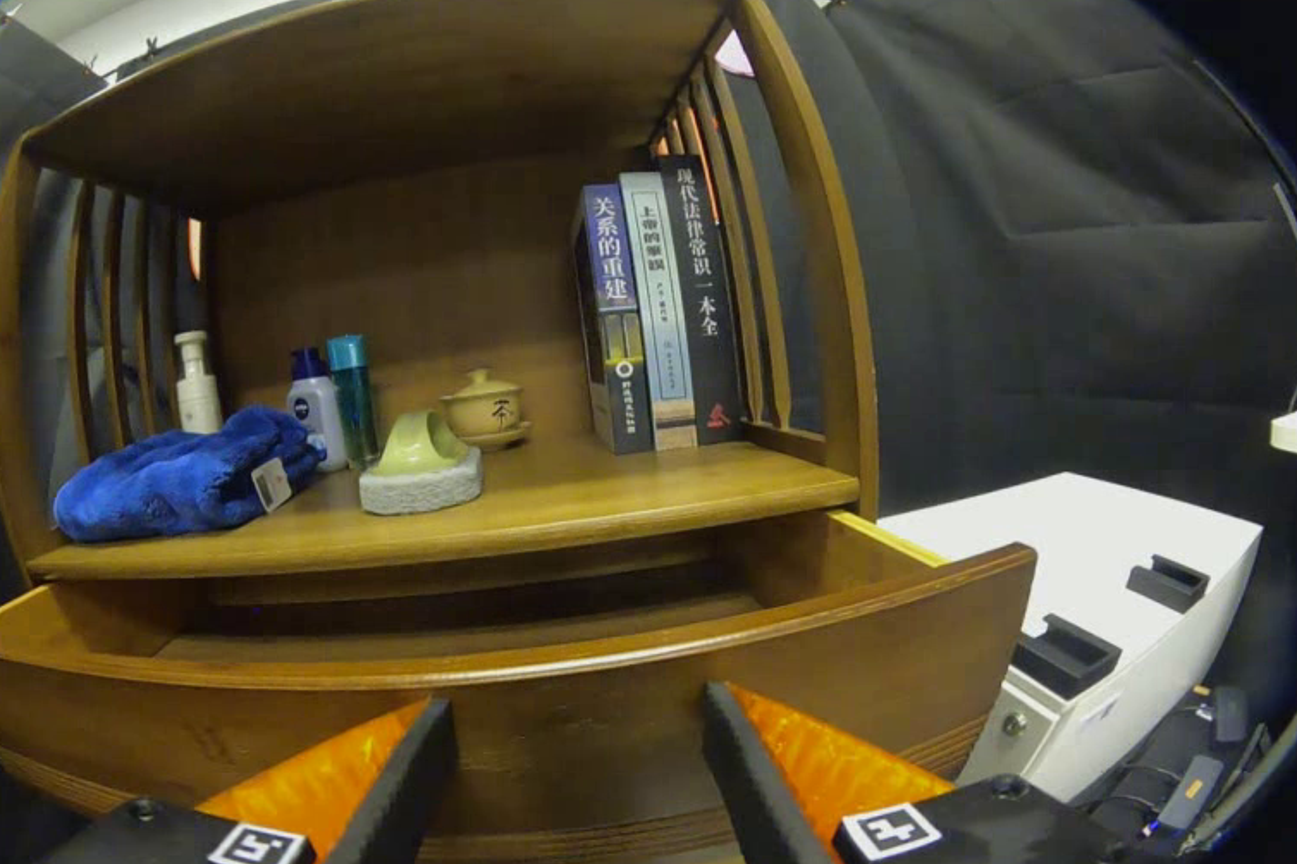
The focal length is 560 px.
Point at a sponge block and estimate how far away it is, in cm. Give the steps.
Position in the image: (394, 493)
Endpoints: (359, 497), (481, 473)
Size in pixels = √((481 - 359)² + (497 - 473)²) = 124 px
Actual size ≈ 7.8 cm
Distance = focal length × actual size / size in pixels = 560 × 7.8 / 124 = 35.2 cm
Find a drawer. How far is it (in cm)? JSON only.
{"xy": [135, 685], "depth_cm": 13.0}
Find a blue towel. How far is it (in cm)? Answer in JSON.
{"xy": [165, 487], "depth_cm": 30.7}
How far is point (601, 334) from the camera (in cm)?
43.6
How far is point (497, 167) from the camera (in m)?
0.57
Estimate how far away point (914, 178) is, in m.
0.93
